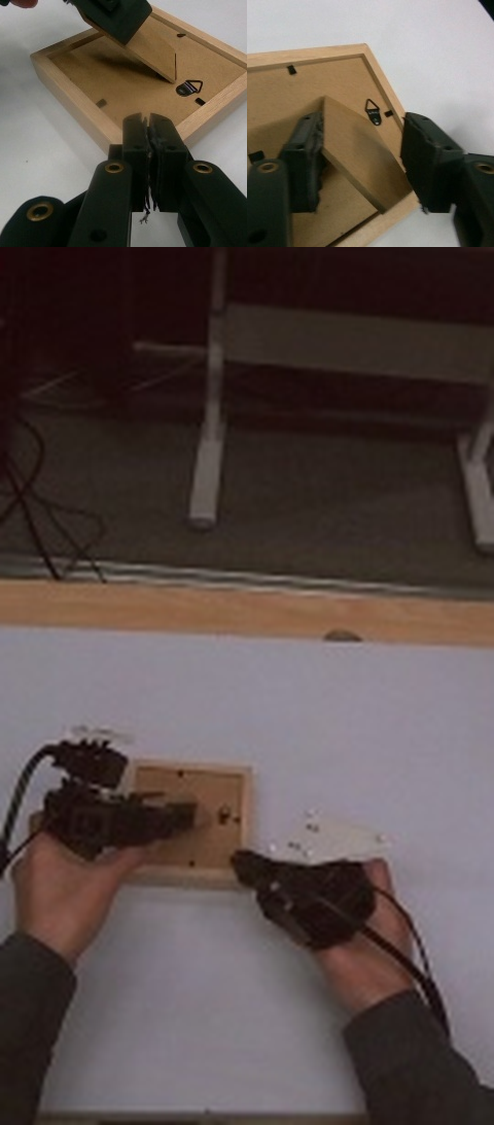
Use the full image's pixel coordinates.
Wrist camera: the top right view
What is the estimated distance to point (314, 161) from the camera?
77 millimetres

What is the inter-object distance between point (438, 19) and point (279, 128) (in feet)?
0.985

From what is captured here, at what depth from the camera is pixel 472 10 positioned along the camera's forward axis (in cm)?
41.7

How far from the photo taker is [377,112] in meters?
0.157

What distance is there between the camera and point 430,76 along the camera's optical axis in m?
0.261

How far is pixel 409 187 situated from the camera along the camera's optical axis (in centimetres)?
9.1

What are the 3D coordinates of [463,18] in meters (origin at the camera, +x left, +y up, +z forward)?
(-0.149, 0.171, 0.381)

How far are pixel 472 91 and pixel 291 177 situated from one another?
0.280 m

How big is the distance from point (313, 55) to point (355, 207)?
0.317ft

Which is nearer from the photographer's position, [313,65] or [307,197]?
[307,197]

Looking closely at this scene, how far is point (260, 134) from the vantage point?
10.8 cm

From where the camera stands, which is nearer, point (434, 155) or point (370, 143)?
point (434, 155)

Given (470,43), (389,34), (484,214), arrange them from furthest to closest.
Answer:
(470,43) → (389,34) → (484,214)

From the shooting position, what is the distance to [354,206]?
12.1 centimetres

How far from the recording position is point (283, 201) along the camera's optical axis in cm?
5.4

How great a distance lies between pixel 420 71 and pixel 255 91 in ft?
0.610

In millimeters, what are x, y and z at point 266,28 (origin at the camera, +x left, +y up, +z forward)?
(81, 75, 166)
